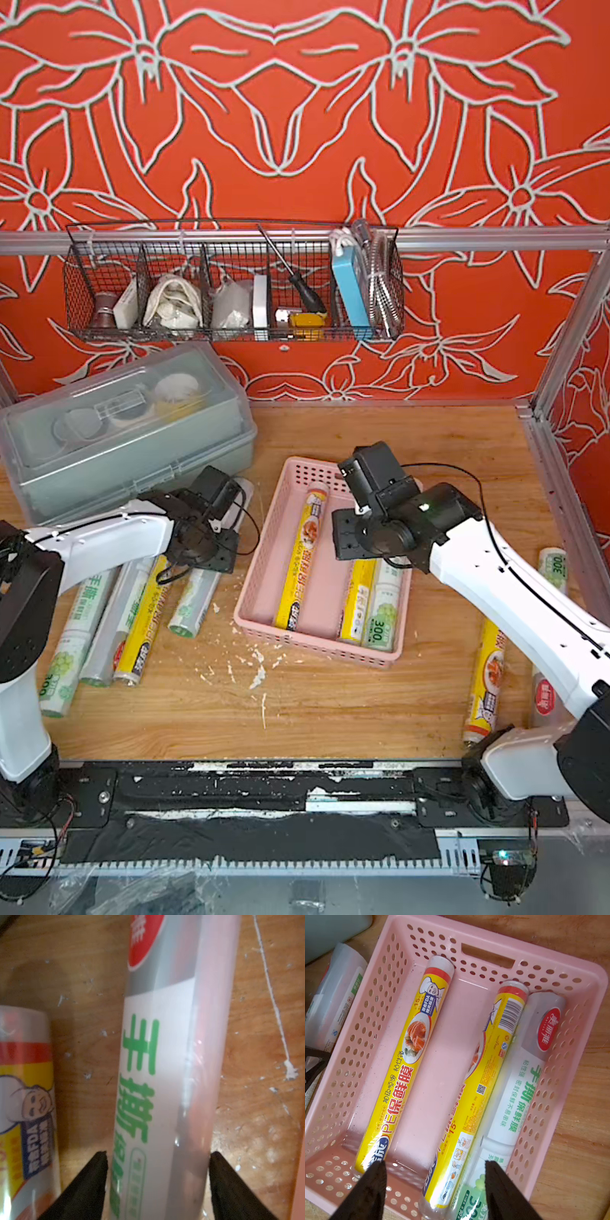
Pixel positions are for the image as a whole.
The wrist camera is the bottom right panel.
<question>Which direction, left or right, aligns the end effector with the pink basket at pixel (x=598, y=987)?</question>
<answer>right</answer>
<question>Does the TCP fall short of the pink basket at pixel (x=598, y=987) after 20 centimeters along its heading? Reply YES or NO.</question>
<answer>NO</answer>
